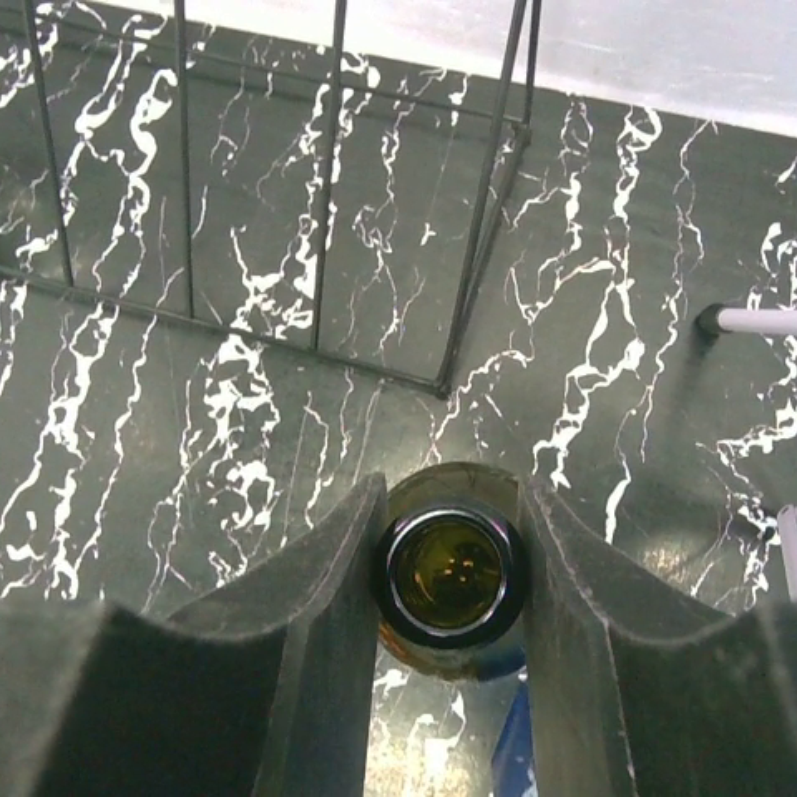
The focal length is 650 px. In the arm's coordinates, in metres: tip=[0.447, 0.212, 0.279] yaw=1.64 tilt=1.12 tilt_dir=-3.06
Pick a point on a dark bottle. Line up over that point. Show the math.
Dark bottle: pixel (450, 560)
Going straight down, the gripper lands at: (454, 491)
Error right in the picture ≈ 0.001 m
Error up in the picture ≈ -0.016 m
Picture right, in the arm's axes = (cos(yaw), sin(yaw)) = (cos(1.64), sin(1.64)) = (-0.069, 0.998)
Picture up, in the arm's axes = (-sin(yaw), cos(yaw)) = (-0.998, -0.069)
Move = error right × picture right + error up × picture up = 0.001 × (-0.069, 0.998) + (-0.016) × (-0.998, -0.069) = (0.016, 0.002) m
Target = tip + move = (0.447, 0.212) + (0.016, 0.002) = (0.463, 0.214) m
Distance to move = √(0.016² + 0.002²) = 0.016 m
Already lined up (within 0.02 m)? 0.016 < 0.02, so yes
